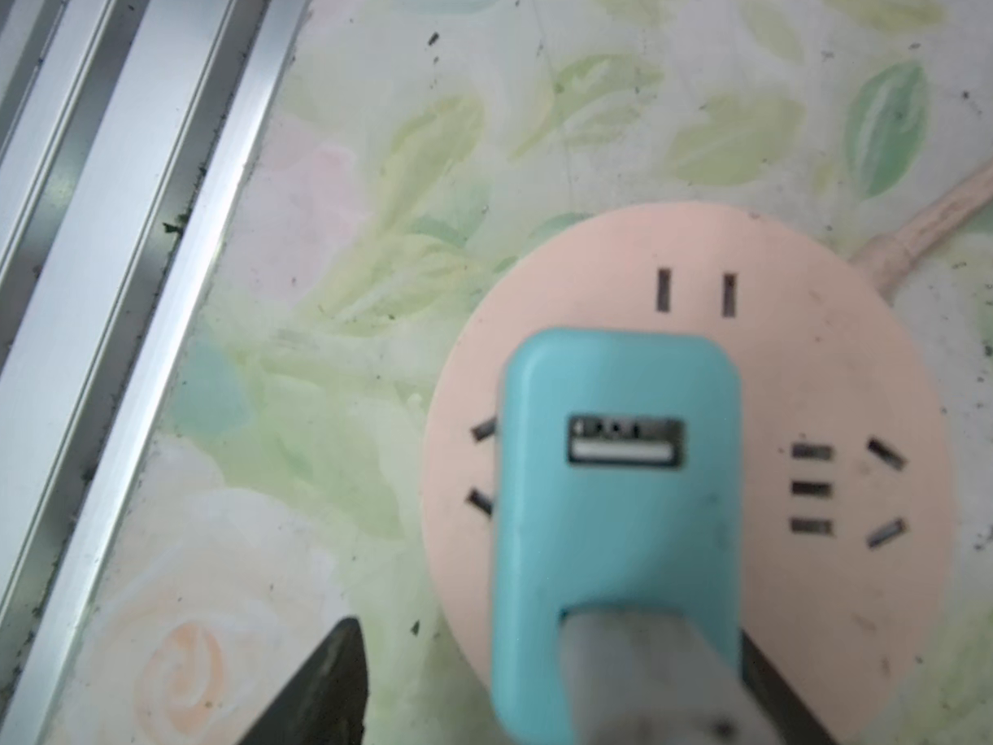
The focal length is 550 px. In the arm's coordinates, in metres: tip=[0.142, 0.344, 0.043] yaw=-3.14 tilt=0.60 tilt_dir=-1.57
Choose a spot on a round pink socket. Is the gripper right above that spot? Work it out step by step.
Round pink socket: pixel (848, 472)
Where the gripper would land: (525, 649)
Error right in the image ≈ 0.061 m
Error up in the image ≈ 0.027 m
Image right, in the arm's axes = (cos(yaw), sin(yaw)) = (cos(-3.14), sin(-3.14)) = (-1.000, -0.002)
Image up, in the arm's axes = (-sin(yaw), cos(yaw)) = (0.002, -1.000)
Move = error right * image right + error up * image up = 0.061 * (-1.000, -0.002) + 0.027 * (0.002, -1.000) = (-0.061, -0.027) m
Goal = tip + move = (0.142, 0.344) + (-0.061, -0.027) = (0.081, 0.317) m
Length of the move = sqrt((-0.061)^2 + (-0.027)^2) = 0.067 m
Lined up (within 0.02 m)? 0.067 >= 0.02, so no
